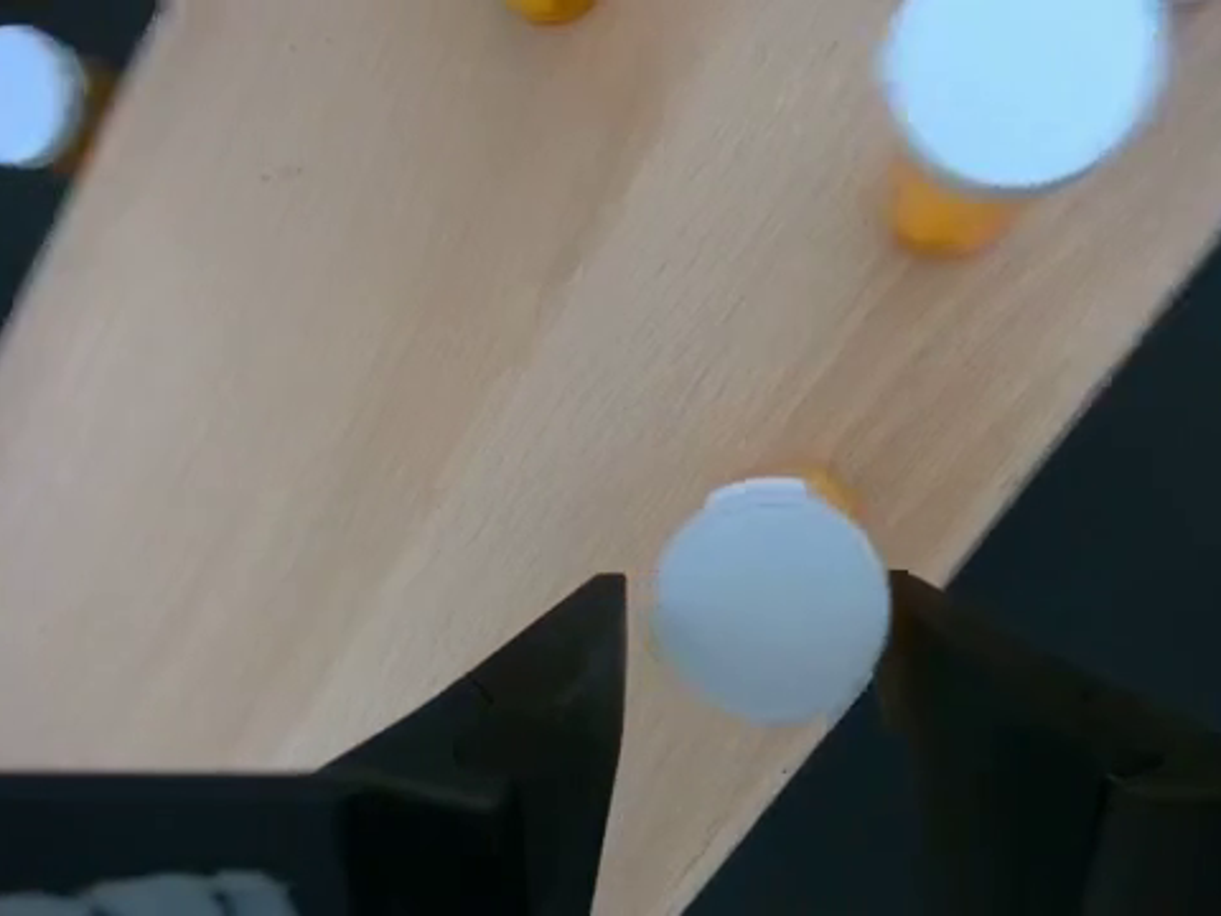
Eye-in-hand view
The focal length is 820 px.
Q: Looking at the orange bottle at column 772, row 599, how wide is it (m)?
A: The true width of the orange bottle at column 772, row 599 is 0.025 meters.
